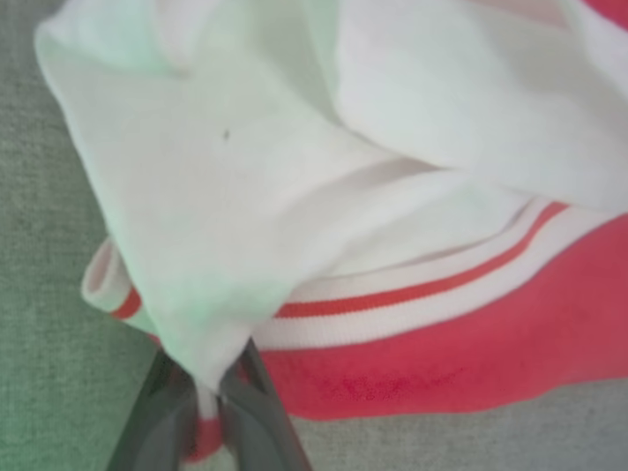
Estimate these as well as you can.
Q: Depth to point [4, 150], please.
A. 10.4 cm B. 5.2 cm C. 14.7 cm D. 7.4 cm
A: D. 7.4 cm
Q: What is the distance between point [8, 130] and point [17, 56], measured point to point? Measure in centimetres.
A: 1.4 cm
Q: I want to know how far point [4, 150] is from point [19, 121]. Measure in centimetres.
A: 0.6 cm
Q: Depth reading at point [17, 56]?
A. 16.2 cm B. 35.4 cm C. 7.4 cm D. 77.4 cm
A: C. 7.4 cm
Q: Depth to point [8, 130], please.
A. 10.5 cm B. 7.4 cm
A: B. 7.4 cm
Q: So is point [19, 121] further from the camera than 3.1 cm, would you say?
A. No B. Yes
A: B. Yes
